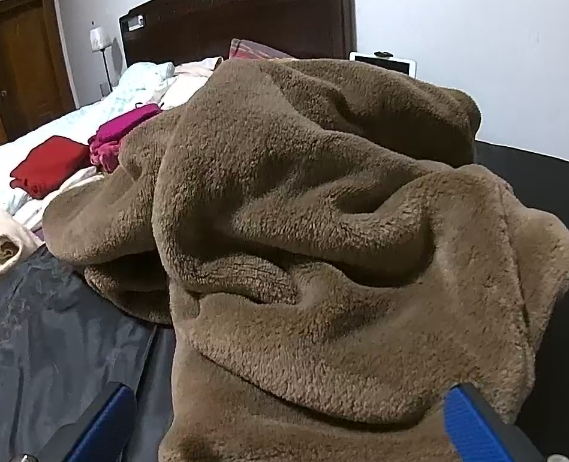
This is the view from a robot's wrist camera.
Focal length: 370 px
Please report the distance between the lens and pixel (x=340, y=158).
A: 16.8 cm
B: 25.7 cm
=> A
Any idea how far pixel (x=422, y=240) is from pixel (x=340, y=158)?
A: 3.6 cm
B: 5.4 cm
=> B
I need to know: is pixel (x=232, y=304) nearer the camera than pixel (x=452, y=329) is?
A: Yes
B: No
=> B
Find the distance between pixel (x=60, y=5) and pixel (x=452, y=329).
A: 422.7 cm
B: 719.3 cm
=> A
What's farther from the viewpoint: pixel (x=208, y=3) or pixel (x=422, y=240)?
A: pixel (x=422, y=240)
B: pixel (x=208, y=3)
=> B
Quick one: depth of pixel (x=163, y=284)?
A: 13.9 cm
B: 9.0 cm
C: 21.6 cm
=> C
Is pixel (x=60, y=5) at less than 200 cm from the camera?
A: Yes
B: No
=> B
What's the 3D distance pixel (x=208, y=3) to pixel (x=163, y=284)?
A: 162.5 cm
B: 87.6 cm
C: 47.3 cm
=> A
